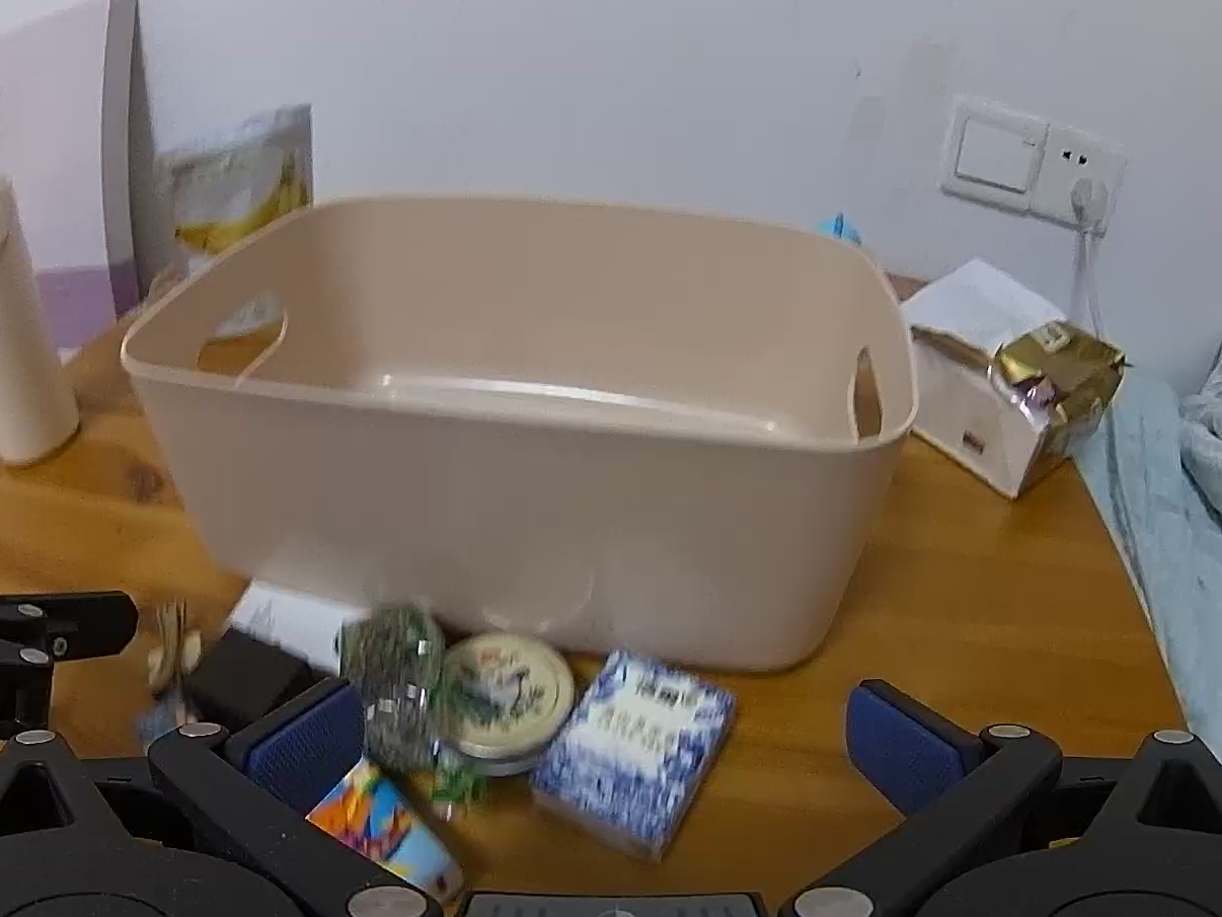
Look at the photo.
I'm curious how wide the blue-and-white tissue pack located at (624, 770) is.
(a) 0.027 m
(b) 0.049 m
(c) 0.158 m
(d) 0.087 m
b
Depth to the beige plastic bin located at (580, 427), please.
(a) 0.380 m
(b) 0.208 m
b
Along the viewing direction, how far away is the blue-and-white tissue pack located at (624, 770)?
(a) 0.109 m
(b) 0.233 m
b
